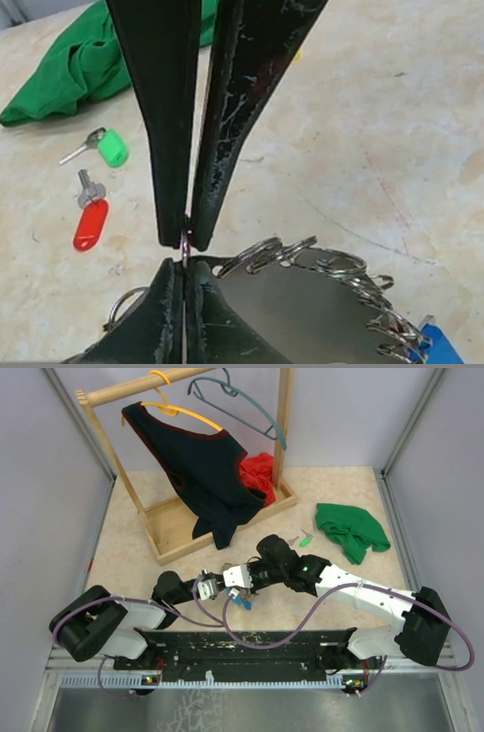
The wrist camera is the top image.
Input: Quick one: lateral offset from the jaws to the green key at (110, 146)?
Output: left: 7 centimeters
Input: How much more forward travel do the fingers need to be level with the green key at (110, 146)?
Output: 25 centimeters
